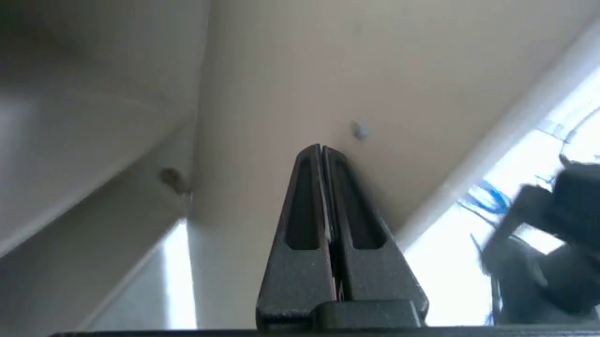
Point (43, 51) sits 18.3 inches from the camera.
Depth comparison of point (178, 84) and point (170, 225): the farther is point (170, 225).
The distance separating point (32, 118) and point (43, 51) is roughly 6.5 inches.
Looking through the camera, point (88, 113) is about 16.0 inches away.
